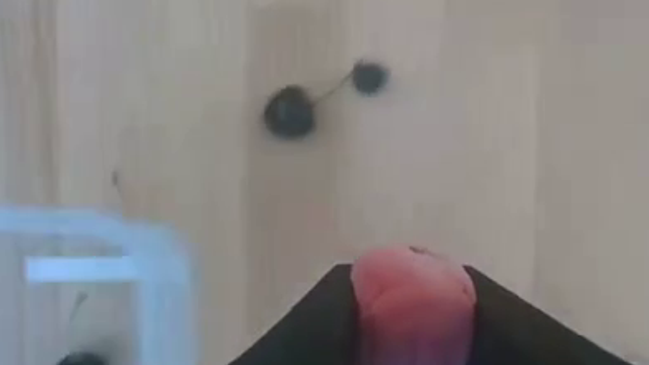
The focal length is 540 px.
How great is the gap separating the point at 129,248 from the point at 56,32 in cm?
10.9

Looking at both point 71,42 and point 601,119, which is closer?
point 601,119

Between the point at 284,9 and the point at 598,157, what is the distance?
164 mm

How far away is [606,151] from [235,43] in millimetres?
183

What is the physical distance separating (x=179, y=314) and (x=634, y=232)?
0.222 meters

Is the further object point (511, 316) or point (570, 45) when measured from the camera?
point (570, 45)

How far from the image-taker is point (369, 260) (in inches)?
3.81

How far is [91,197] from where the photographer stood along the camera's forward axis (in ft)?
0.876

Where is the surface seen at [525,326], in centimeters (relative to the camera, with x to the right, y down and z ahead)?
(2.9, 2.1, 7.5)

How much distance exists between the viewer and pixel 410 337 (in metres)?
0.086

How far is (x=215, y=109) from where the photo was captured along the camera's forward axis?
26.2 centimetres

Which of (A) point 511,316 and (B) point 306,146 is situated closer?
(A) point 511,316

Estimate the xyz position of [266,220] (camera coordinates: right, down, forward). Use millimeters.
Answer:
(-27, 18, 259)

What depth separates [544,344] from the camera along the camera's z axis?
69mm

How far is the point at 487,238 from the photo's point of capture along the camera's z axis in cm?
24.9

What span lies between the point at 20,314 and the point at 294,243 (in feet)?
0.466

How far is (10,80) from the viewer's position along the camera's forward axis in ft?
0.886

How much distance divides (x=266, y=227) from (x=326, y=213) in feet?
0.096

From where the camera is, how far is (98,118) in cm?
26.7

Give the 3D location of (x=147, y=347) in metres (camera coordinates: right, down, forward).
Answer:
(-0.087, 0.081, 0.265)

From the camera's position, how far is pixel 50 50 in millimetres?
268

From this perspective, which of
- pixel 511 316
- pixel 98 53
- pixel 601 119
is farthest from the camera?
pixel 98 53

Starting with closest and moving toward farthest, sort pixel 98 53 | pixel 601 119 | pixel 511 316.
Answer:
1. pixel 511 316
2. pixel 601 119
3. pixel 98 53
